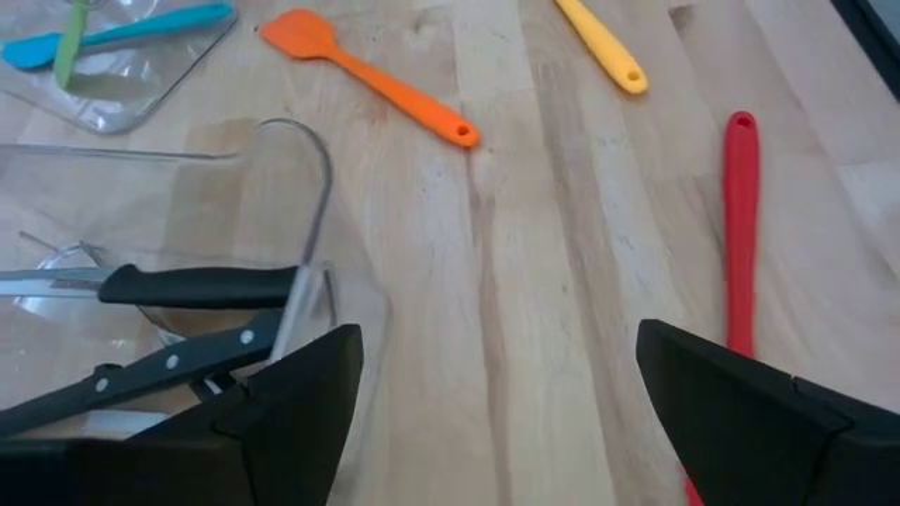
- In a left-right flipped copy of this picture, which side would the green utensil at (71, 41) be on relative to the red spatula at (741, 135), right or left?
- Right
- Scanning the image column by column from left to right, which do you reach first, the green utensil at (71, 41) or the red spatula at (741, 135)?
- The green utensil
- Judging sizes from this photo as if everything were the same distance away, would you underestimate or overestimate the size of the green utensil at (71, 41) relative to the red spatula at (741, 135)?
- Underestimate
